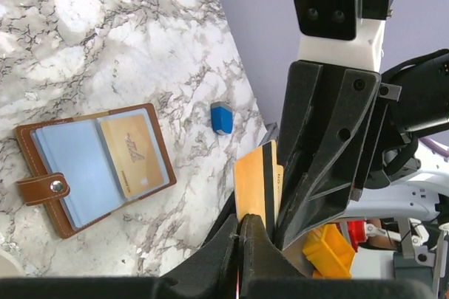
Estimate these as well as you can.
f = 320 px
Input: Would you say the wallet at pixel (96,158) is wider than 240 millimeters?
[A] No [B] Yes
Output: A
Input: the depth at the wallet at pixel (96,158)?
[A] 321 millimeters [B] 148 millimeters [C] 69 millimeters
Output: A
